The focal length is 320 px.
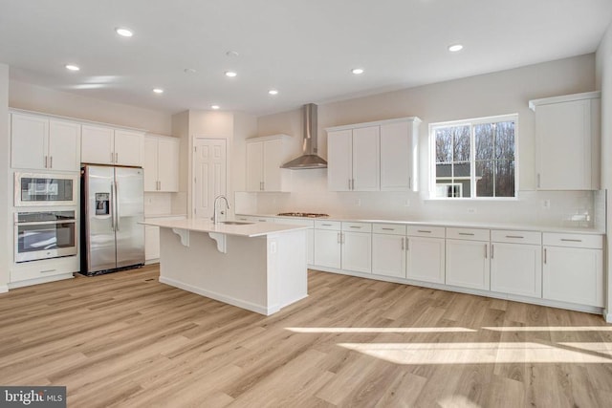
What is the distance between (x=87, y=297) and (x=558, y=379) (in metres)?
4.81

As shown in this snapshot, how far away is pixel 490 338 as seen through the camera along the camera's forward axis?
9.35ft

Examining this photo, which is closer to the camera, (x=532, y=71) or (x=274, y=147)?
(x=532, y=71)

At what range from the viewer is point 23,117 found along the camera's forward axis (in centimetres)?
445

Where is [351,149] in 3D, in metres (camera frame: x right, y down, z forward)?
(0.76, -0.91, 5.37)

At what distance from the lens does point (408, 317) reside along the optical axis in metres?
3.37

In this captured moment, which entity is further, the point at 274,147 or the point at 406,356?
the point at 274,147

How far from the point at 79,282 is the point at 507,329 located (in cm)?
549

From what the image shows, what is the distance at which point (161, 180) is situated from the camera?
20.5ft

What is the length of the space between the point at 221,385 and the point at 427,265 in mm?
3170

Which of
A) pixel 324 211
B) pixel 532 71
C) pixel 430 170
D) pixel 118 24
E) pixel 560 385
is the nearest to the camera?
pixel 560 385

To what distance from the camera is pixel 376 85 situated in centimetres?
499

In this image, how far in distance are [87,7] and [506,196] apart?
206 inches

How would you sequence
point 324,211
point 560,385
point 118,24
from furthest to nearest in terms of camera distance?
point 324,211 > point 118,24 > point 560,385

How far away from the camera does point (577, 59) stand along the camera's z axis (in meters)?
3.92

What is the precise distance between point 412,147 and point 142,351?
13.7 feet

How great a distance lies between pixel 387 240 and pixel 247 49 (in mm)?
3152

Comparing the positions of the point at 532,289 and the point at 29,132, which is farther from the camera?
the point at 29,132

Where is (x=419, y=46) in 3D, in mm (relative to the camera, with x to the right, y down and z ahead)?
(1291, -1798, 3666)

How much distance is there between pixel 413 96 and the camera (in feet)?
16.6

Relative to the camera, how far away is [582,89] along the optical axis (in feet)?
12.8

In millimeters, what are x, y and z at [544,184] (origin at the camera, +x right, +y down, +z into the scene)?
(2828, -227, 3812)

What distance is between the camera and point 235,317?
11.0 feet
